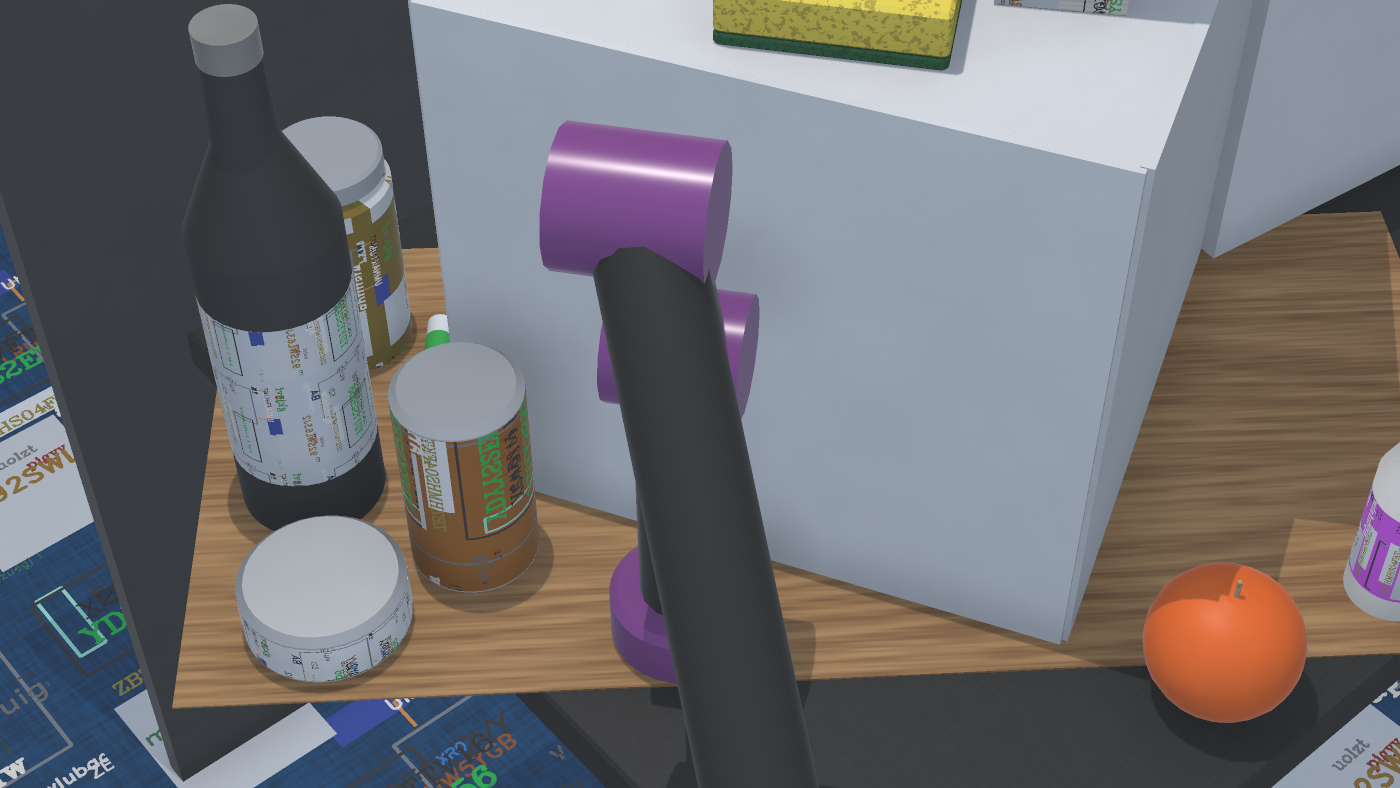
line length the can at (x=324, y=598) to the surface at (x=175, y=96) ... 49.9 centimetres
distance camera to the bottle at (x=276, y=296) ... 103.1 centimetres
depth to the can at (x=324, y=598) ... 108.1 centimetres
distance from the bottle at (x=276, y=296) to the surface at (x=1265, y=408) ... 54.3 centimetres
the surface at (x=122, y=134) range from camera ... 143.8 centimetres
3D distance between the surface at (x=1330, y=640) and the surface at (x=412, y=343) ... 52.4 centimetres
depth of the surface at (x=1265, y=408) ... 121.4 centimetres
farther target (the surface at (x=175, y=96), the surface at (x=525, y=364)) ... the surface at (x=175, y=96)
